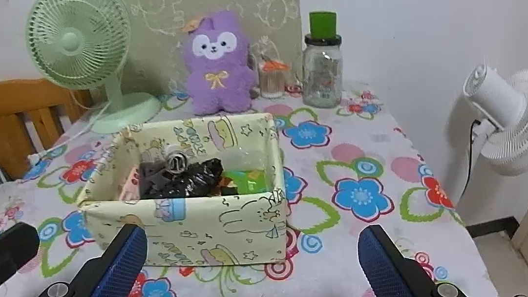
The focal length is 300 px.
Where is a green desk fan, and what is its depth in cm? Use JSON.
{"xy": [78, 33], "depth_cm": 42.8}
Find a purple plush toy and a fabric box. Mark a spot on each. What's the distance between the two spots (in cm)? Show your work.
Purple plush toy: at (220, 82), depth ≈ 57.1 cm
Fabric box: at (217, 230), depth ≈ 25.5 cm
Difference across the image ≈ 20.0 cm
Depth difference = 57.1 - 25.5 = 31.6 cm
Total distance = √(difference across the image² + depth difference²) = √(20.0² + 31.6²) = 37.4 cm
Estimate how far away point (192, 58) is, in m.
0.588
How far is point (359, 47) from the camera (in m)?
0.652
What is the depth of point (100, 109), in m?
0.637
